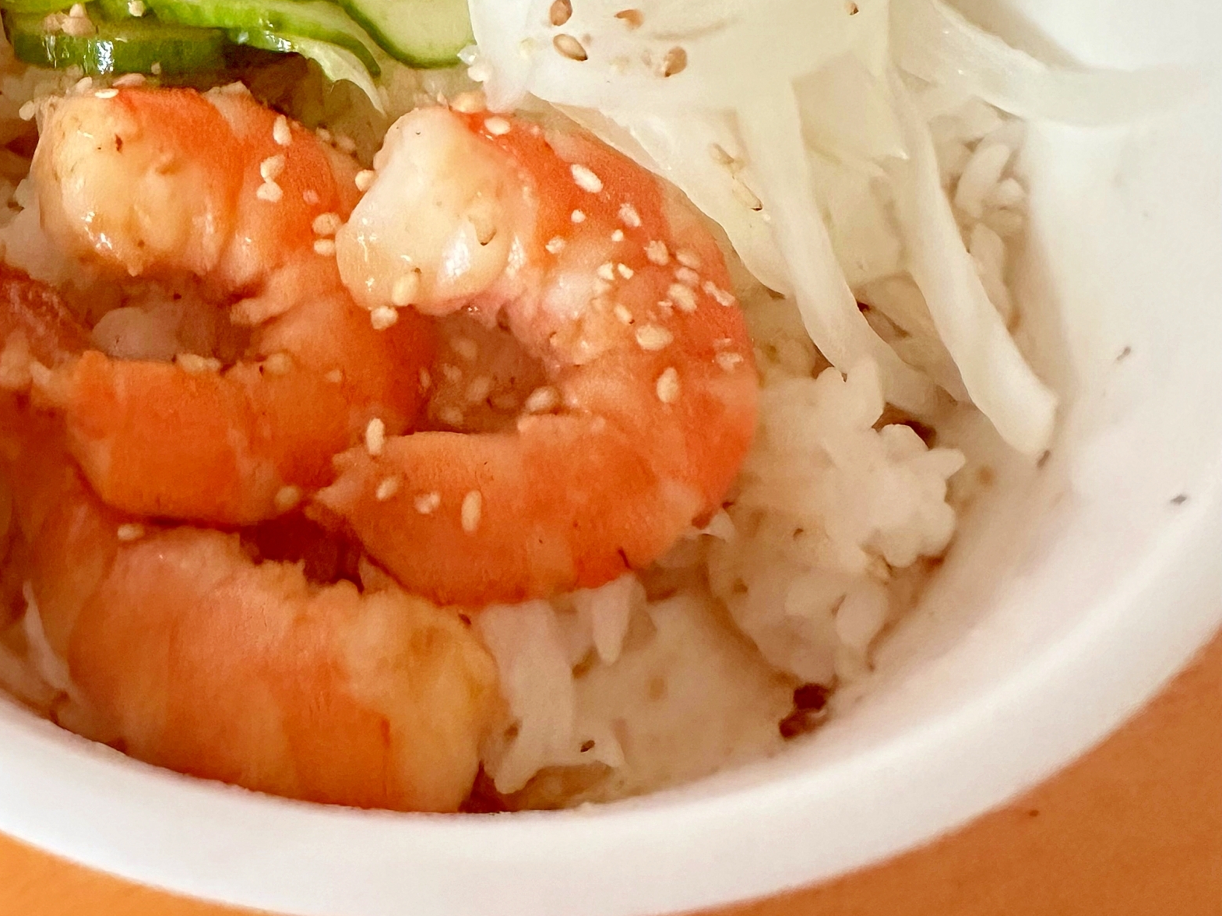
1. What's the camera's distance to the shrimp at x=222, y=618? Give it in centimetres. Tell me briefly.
Maybe 17.1 cm.
